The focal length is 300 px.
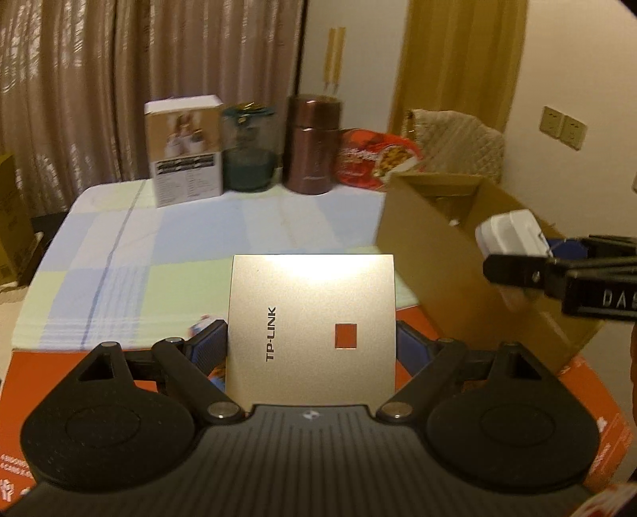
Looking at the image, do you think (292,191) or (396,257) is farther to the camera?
(292,191)

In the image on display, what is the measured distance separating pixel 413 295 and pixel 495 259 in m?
0.25

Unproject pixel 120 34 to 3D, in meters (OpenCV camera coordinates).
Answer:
(-0.805, -0.929, 0.798)

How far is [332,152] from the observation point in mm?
575

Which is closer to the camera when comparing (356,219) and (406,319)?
(406,319)

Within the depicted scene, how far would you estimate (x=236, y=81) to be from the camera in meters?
1.18

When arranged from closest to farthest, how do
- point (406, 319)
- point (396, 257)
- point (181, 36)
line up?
point (406, 319)
point (396, 257)
point (181, 36)

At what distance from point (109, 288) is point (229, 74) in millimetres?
1198

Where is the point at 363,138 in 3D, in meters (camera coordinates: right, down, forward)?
(0.115, -0.249, 0.605)

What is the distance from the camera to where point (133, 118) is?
3.513 ft

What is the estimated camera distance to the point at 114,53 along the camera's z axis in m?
0.88

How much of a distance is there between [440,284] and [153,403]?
33.6 centimetres

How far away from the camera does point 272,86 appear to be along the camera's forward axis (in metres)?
1.31

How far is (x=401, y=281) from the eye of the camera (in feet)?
1.36

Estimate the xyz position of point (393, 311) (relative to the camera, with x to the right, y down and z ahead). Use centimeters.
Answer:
(4.0, 2.8, 13.8)

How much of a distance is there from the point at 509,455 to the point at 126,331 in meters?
0.36

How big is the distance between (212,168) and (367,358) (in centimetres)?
48.4

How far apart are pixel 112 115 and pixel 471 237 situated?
58.22 inches

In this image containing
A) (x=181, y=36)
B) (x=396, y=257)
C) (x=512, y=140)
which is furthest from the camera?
(x=181, y=36)

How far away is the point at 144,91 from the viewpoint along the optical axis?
1046mm

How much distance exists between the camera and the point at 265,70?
1.24 m

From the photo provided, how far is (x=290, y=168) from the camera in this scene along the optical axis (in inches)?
22.89

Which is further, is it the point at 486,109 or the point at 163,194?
the point at 486,109
